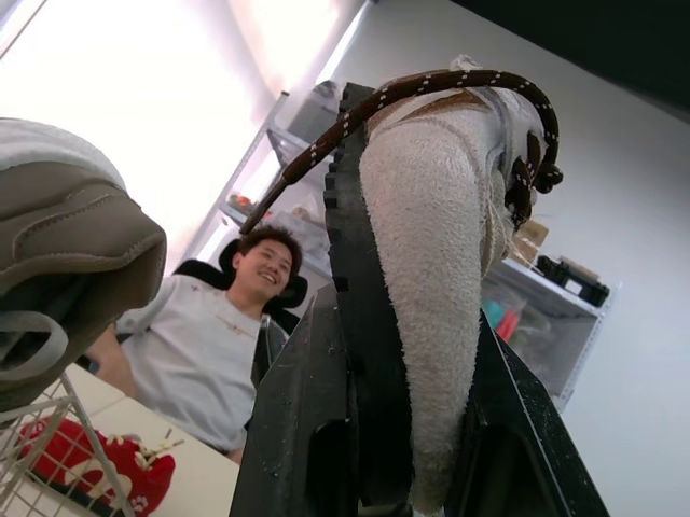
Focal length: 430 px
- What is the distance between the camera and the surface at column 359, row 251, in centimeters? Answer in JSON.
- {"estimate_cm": 7.2}
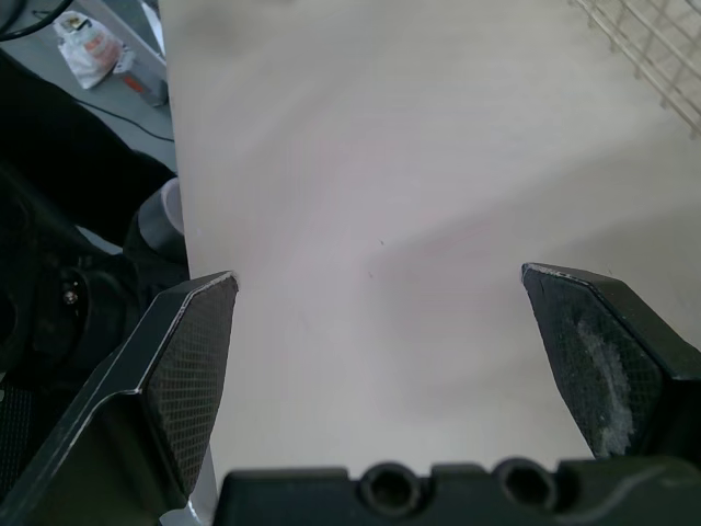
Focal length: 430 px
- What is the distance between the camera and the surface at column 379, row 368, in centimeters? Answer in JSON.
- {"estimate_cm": 15.8}
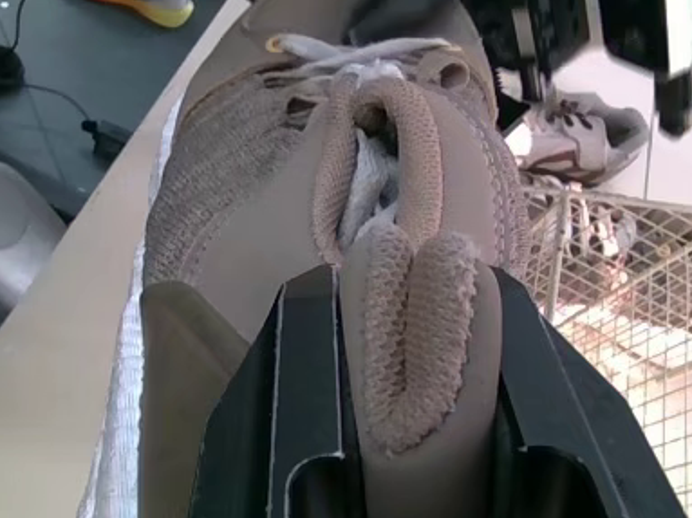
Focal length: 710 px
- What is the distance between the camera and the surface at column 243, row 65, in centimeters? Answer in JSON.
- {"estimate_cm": 19.2}
